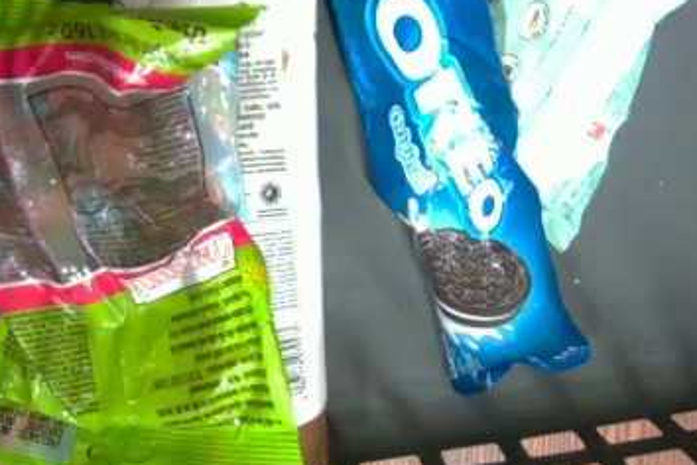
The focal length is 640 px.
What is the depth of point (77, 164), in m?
0.187
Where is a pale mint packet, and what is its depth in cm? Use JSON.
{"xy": [579, 6], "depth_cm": 21.6}
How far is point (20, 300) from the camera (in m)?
0.210
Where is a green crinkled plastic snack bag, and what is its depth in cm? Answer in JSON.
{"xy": [125, 393], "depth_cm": 21.1}
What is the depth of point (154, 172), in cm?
18.5
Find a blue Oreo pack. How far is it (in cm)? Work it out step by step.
Position in the image: (453, 184)
Opposite edges: (375, 183), (515, 142)
Size in pixels = sqrt((515 - 375)**2 + (183 - 142)**2) = 146 px
Actual size ~ 5.2 cm
Depth = focal length * actual size / size in pixels = 640 * 5.2 / 146 = 22.8 cm
